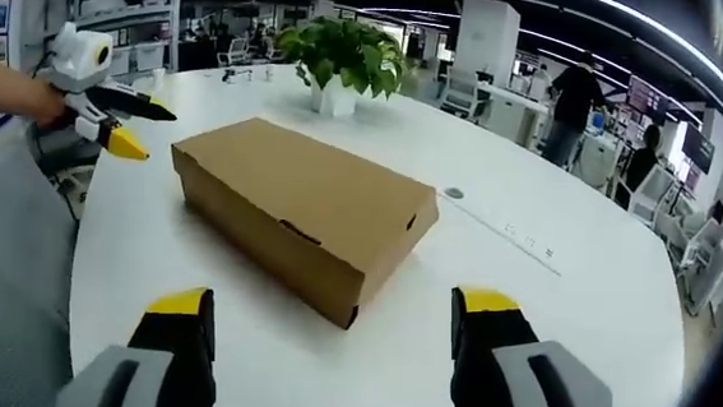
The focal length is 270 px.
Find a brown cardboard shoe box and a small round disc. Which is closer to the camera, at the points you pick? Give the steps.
Brown cardboard shoe box: pixel (305, 202), depth: about 23.5 cm
Small round disc: pixel (454, 193), depth: about 45.4 cm
Depths: 23.5 < 45.4
Answer: brown cardboard shoe box
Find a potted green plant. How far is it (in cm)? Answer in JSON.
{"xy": [343, 58], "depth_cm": 65.2}
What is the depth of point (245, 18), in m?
5.677
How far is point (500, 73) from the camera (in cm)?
433.6
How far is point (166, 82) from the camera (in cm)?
114.9
